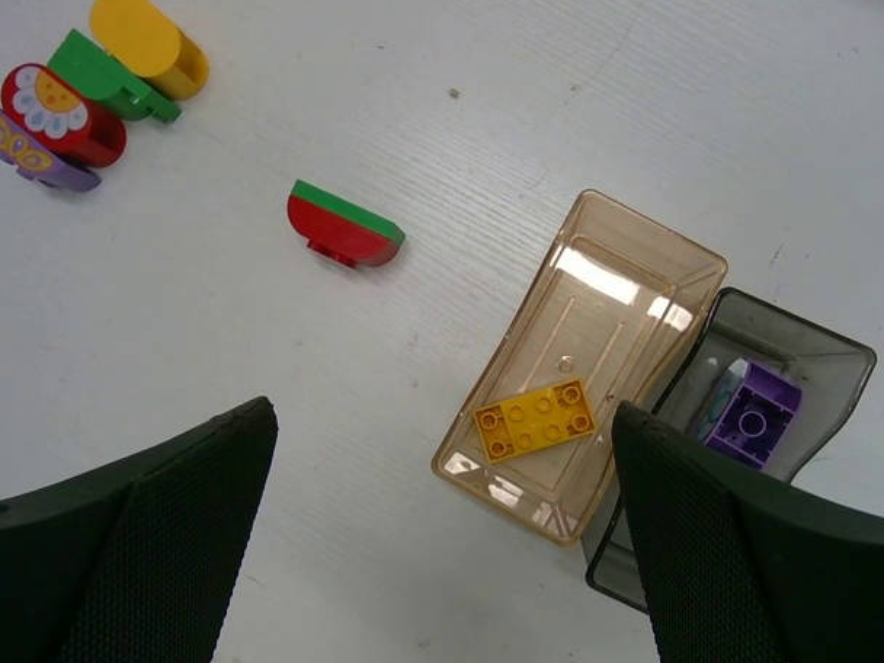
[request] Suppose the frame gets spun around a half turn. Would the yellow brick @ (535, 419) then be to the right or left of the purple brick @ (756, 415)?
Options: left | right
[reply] right
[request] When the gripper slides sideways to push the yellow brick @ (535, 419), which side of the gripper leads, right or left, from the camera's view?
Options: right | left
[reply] right
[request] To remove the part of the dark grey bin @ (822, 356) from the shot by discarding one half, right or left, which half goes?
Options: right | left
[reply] right
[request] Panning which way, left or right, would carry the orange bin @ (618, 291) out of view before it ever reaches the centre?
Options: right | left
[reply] left
